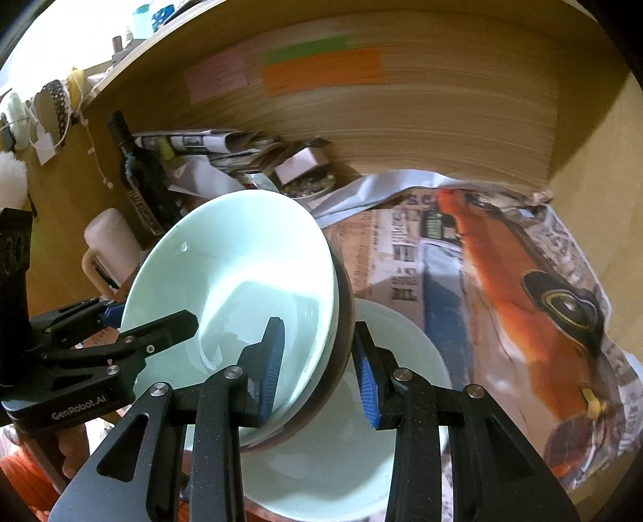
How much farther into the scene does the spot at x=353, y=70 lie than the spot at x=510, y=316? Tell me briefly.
Around 0.097 m, I think.
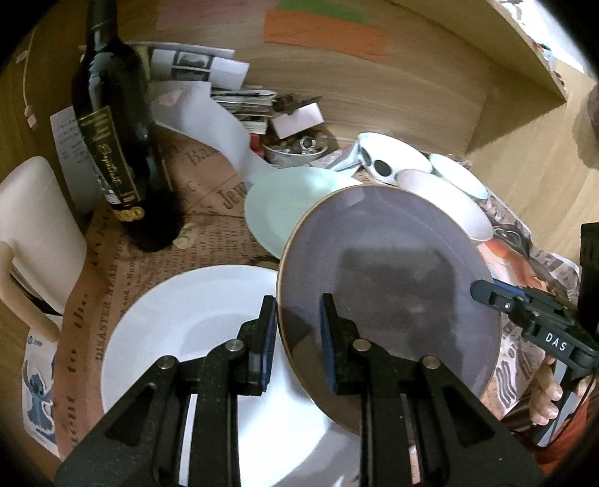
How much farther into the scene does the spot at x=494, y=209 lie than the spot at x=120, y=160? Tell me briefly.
Around 0.256 m, I think.
